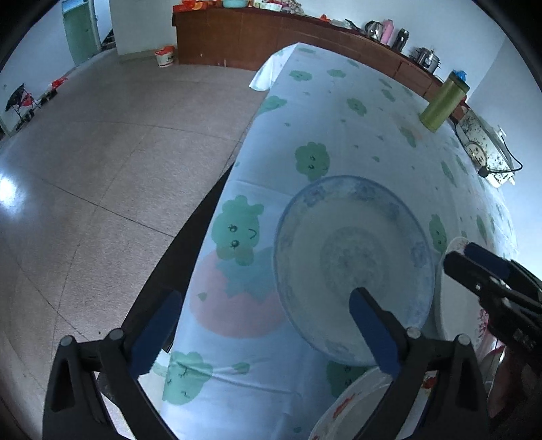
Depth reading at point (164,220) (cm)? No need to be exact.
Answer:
105 centimetres
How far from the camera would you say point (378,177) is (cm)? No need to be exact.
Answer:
24 centimetres
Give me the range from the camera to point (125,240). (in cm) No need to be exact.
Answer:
97 centimetres
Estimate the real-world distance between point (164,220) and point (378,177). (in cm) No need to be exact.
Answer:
107 centimetres
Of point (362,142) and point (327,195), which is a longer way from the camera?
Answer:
point (362,142)
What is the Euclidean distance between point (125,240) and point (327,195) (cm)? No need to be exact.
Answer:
115 centimetres
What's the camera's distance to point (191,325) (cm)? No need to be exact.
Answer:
15 centimetres
